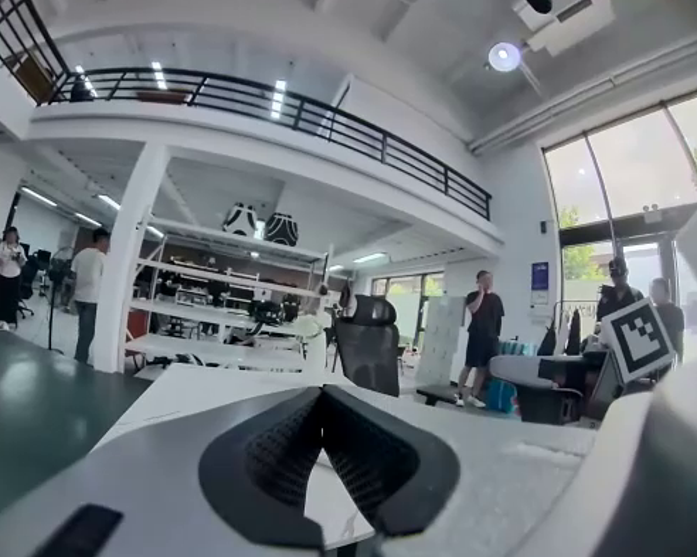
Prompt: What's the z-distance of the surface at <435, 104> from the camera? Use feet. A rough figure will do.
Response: 11

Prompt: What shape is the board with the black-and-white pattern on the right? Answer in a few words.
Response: Flat and square

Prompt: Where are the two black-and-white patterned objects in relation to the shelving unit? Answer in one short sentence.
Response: They are on top of the shelving unit.

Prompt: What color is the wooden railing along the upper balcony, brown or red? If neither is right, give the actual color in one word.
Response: Black

